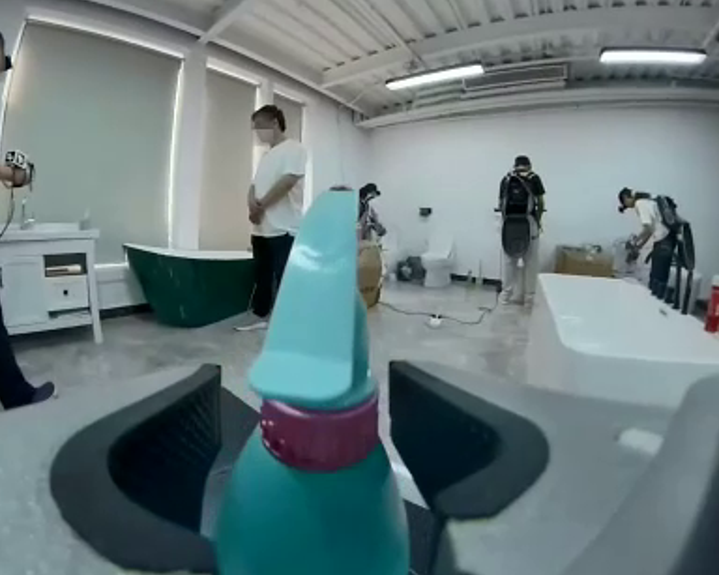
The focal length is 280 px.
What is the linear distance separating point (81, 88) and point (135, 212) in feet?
4.10

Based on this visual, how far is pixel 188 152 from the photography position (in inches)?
89.21

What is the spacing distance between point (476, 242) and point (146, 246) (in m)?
4.25

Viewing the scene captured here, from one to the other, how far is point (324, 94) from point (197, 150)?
7.939ft

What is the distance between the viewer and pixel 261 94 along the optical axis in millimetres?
2819

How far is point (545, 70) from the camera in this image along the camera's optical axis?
2.56 metres

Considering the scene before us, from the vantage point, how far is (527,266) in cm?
333.5

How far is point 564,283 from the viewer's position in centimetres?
174.6

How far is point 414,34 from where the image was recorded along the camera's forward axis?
2350mm

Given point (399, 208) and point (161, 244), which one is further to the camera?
point (399, 208)

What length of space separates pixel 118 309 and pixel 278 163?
6.374 feet

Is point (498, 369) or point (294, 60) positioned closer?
point (498, 369)

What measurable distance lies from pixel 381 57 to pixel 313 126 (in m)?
1.39

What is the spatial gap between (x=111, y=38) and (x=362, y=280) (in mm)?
3388

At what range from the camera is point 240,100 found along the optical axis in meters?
2.66

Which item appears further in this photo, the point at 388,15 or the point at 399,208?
the point at 399,208

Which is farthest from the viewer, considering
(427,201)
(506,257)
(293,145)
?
(427,201)

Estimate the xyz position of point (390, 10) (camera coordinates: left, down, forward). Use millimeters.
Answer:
(-424, -2596, 1938)

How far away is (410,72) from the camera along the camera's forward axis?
10.197 feet

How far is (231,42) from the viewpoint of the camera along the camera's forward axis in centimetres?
201.6

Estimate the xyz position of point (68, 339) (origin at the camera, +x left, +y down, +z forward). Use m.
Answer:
(2.042, 0.501, 1.424)

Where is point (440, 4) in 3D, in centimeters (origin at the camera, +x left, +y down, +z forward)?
(-90.5, -254.9, 183.9)

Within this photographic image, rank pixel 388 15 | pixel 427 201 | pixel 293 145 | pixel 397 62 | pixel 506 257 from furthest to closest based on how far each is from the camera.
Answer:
pixel 427 201, pixel 506 257, pixel 397 62, pixel 388 15, pixel 293 145
